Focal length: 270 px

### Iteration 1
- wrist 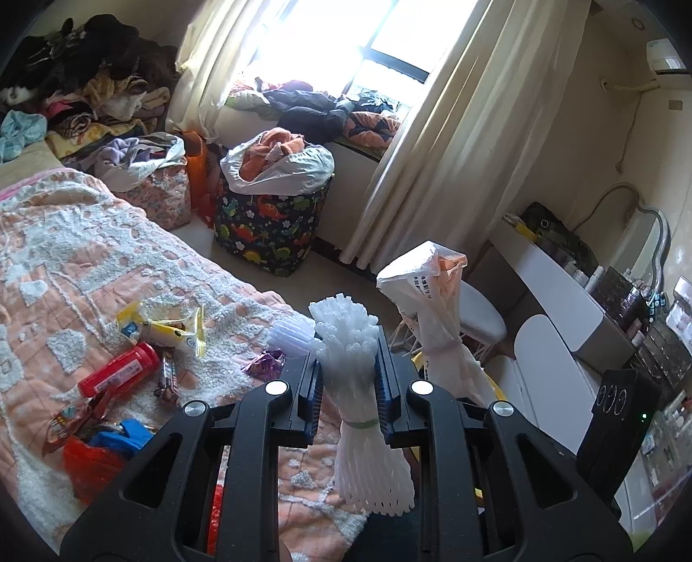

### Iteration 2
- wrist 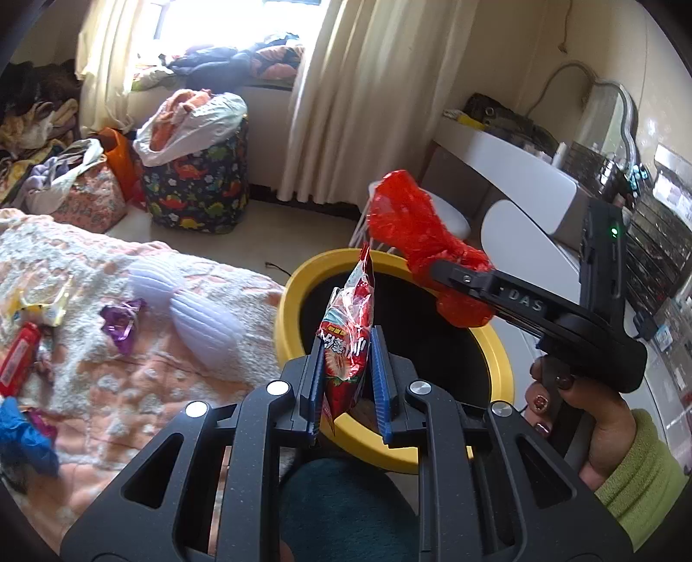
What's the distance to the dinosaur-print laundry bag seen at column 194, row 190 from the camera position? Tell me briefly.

Approximately 90.1cm.

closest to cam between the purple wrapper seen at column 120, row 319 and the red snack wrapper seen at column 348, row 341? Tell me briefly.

Going with the red snack wrapper.

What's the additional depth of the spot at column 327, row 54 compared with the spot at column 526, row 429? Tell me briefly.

Roughly 76.5cm farther from the camera.

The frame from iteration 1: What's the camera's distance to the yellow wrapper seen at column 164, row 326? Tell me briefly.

It's about 22.3cm away.

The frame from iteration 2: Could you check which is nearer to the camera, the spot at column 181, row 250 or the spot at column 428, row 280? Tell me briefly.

The spot at column 428, row 280 sits closer.

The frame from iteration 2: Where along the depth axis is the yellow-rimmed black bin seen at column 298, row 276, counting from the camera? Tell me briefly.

The depth is 25.4cm.

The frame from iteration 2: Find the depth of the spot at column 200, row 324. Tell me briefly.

The depth is 19.1cm.

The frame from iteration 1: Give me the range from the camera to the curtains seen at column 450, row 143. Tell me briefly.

105.7cm, roughly.

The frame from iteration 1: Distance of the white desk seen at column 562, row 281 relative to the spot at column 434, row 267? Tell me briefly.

Approximately 76.8cm.

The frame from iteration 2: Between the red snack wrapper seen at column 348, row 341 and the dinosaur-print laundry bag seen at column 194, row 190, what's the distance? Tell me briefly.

approx 106.0cm

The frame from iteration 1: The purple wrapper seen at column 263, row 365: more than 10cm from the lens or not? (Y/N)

Y

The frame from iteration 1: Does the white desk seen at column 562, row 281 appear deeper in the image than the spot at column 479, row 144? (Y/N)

N

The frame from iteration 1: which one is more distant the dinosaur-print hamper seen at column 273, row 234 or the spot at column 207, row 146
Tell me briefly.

That's the spot at column 207, row 146.

